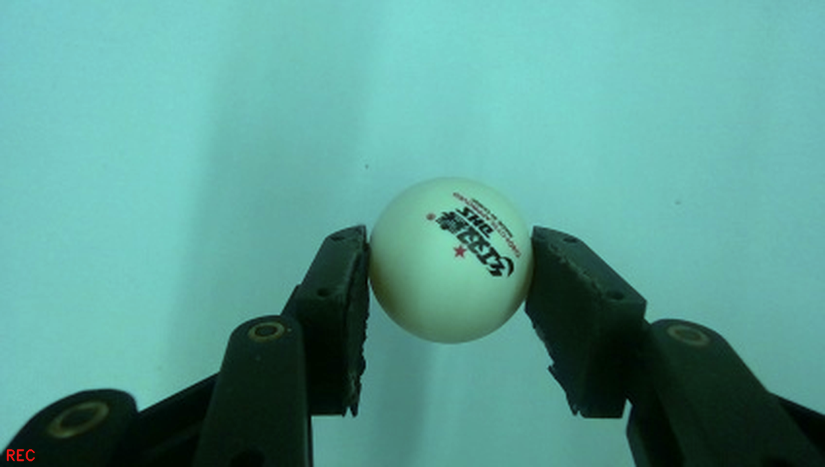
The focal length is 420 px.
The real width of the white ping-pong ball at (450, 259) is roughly three centimetres.
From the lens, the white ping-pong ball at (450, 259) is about eight centimetres away.
